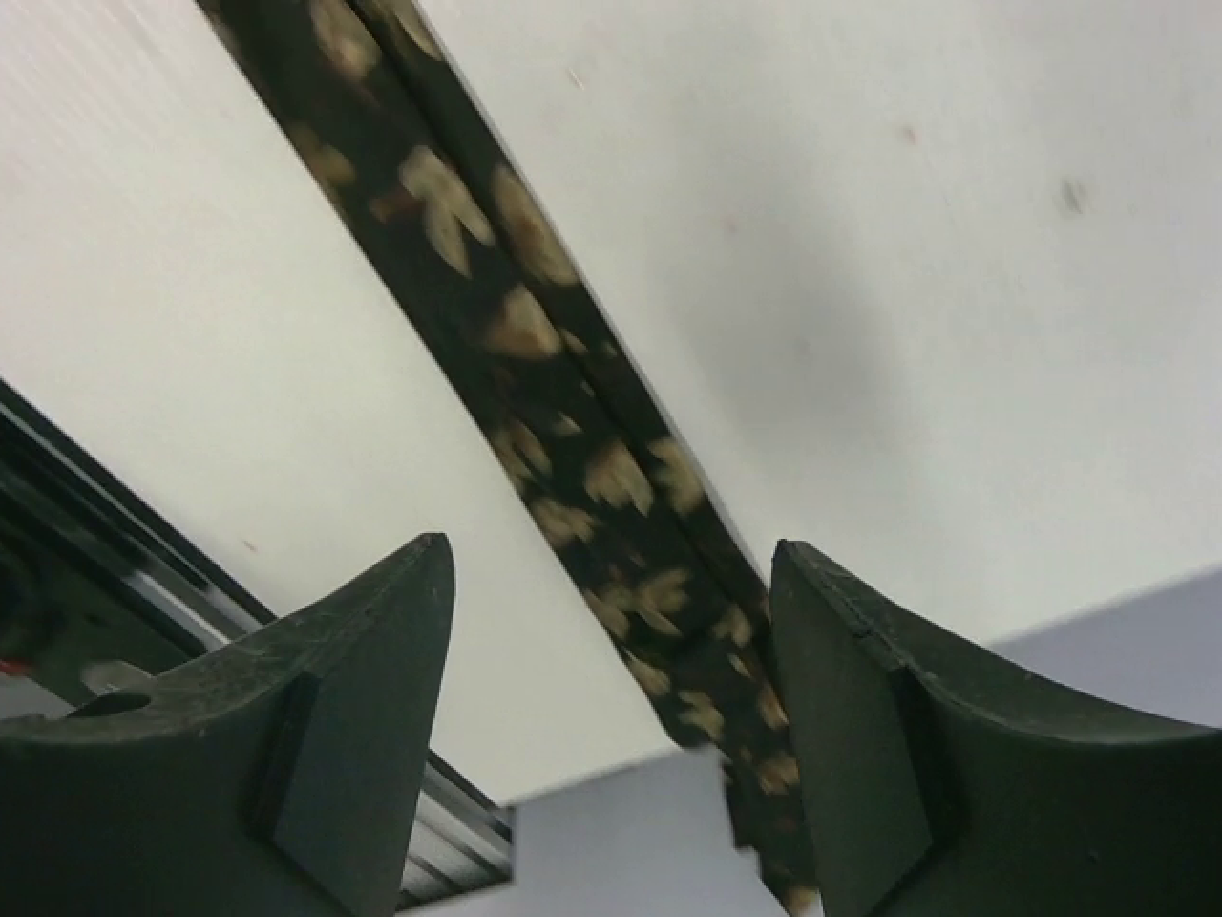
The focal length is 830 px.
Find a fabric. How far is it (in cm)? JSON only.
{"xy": [342, 62], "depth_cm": 20.1}
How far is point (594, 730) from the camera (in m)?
0.38
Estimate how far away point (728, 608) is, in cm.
31.2
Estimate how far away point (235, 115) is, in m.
0.22
